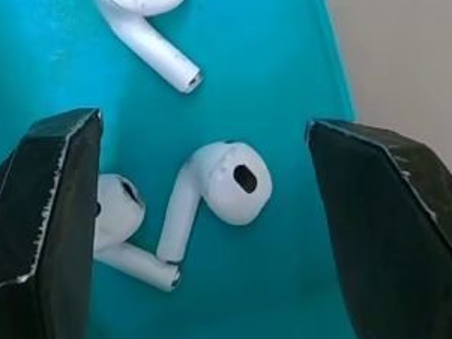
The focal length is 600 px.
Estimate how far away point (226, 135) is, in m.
0.129
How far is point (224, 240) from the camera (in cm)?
13.1
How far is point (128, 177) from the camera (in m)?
0.132
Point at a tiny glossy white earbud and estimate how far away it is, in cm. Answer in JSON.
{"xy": [226, 173], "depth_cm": 12.2}
